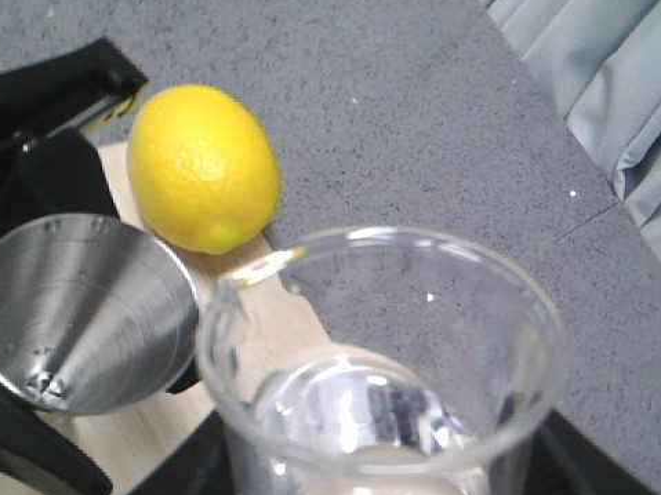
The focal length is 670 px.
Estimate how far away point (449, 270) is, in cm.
12.2
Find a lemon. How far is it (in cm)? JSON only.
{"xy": [202, 166], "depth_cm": 28.1}
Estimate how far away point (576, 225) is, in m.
0.53
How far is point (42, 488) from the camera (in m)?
0.15
